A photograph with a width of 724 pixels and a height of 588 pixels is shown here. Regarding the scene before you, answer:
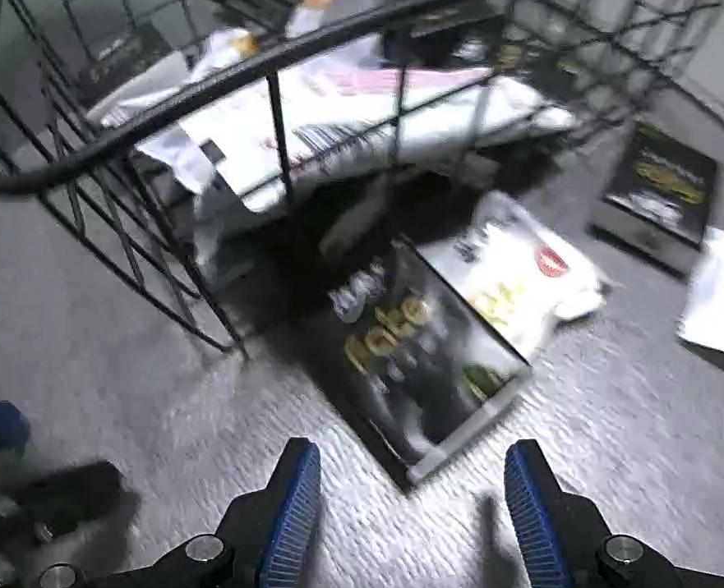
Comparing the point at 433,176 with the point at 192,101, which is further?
the point at 433,176

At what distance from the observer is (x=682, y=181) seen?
175mm

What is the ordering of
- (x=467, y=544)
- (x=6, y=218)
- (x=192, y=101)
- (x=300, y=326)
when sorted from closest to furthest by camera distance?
(x=192, y=101) < (x=467, y=544) < (x=300, y=326) < (x=6, y=218)

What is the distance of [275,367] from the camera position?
17.8 centimetres

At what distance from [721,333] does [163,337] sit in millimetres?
213

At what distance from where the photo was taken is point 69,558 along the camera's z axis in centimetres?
15.0

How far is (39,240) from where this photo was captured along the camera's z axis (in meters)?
0.223

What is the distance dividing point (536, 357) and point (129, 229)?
181 mm

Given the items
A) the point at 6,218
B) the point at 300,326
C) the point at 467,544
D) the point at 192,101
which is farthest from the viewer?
the point at 6,218

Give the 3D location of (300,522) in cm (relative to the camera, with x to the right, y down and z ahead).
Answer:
(-1.4, 4.9, 10.2)

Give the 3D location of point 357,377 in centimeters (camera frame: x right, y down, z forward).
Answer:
(-0.2, 2.5, 14.9)

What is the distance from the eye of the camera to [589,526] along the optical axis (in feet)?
0.262

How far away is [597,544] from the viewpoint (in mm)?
74

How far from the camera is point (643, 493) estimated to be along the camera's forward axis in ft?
0.454

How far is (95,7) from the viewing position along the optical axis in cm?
51.8

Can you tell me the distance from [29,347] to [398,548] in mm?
179

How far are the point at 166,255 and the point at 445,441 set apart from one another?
0.464 feet

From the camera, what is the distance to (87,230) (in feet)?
0.715

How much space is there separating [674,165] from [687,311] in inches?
2.55

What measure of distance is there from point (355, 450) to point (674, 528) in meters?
0.112

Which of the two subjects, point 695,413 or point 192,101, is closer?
point 192,101

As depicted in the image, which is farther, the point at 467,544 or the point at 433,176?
the point at 433,176

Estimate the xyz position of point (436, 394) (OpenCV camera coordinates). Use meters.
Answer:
(0.021, 0.028, 0.140)
